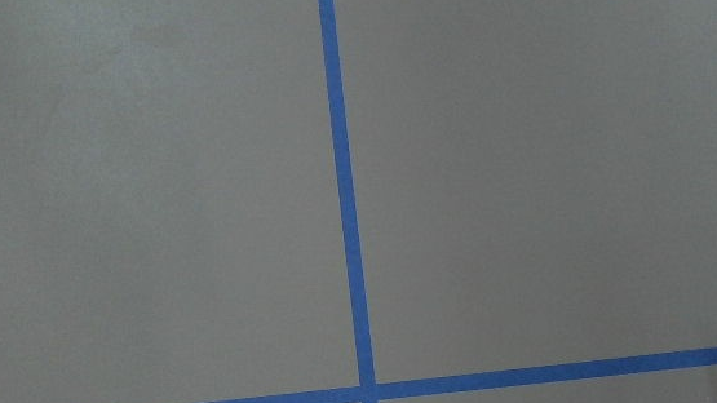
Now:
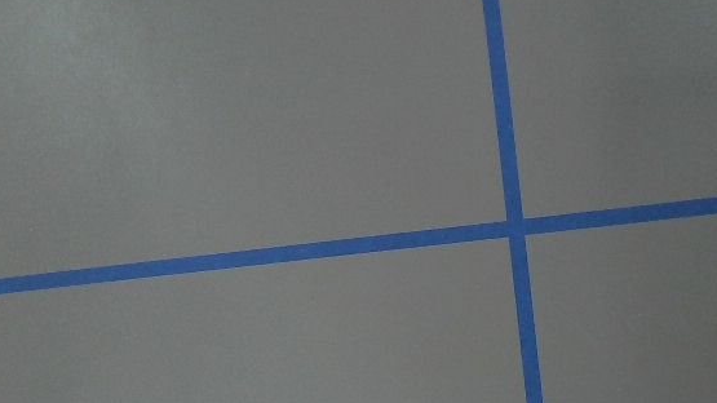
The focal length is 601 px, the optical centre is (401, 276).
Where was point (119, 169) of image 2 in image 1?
[5, 360]
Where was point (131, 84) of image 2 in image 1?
[17, 284]
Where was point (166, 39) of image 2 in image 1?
[47, 243]
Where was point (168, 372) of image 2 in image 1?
out of view
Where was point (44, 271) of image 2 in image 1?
out of view
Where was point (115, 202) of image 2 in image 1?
[1, 389]
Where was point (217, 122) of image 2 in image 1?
[89, 315]
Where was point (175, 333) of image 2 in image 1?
out of view
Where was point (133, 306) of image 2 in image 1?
out of view
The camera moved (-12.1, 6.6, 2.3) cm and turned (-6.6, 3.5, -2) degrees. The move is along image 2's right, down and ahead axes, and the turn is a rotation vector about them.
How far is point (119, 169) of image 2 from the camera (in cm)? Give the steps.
In image 1: (5, 360)
Lens distortion: small
Without the rotation = (5, 360) rotated by (6.6, -3.5, 2) degrees = (-48, 277)
Shift in x = -48 − 119 = -167 px
Pixels from centre = -48 − 401 = -449 px
Depth = (focal length × move right − pixels from centre × move ahead) / shift = (601 × (-12.1) − (-449) × 2.3) / (-167) = (-7272.1 − (-1032.7)) / (-167) = -6239.4 / (-167) = 37.4 cm
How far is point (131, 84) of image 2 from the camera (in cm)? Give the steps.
In image 1: (17, 284)
Lens distortion: small
Without the rotation = (17, 284) rotated by (6.6, -3.5, 2) degrees = (-38, 199)
Shift in x = -38 − 131 = -169 px
Pixels from centre = -38 − 401 = -439 px
Depth = (focal length × move right − pixels from centre × move ahead) / shift = (601 × (-12.1) − (-439) × 2.3) / (-169) = (-7272.1 − (-1009.7)) / (-169) = -6262.4 / (-169) = 37.1 cm
